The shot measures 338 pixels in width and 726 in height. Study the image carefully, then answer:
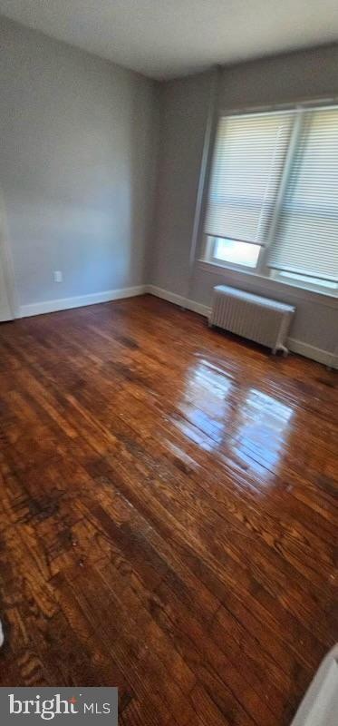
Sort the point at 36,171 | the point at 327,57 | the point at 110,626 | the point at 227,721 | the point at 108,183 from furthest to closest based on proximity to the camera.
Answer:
the point at 108,183 > the point at 36,171 > the point at 327,57 > the point at 110,626 > the point at 227,721

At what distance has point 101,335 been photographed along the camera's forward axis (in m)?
3.24

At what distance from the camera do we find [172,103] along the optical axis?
3660 millimetres

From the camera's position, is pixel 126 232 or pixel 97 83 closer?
pixel 97 83

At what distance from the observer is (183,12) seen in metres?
2.24

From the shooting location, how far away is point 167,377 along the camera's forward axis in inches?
104

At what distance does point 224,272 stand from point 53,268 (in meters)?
1.93

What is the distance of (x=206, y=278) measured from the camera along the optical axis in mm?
3898

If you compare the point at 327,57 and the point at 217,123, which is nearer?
the point at 327,57

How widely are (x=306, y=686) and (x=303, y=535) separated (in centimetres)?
55

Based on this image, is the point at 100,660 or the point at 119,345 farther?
the point at 119,345

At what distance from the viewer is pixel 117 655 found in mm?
1026

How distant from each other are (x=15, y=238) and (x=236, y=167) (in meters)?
2.35

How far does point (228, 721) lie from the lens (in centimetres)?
92

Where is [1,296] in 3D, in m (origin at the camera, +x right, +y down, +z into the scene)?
(-1.69, -0.67, 3.21)

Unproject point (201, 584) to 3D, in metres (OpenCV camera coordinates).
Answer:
(0.13, 0.86, 1.24)

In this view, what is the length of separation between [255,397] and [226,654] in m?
1.69

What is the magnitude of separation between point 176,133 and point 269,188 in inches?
58.5

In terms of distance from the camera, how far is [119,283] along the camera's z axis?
14.1ft

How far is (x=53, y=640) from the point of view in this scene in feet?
3.43

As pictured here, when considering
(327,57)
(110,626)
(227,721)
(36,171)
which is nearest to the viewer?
(227,721)

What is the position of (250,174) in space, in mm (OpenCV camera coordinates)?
(818, -1886, 3189)

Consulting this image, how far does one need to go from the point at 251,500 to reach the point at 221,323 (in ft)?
7.54
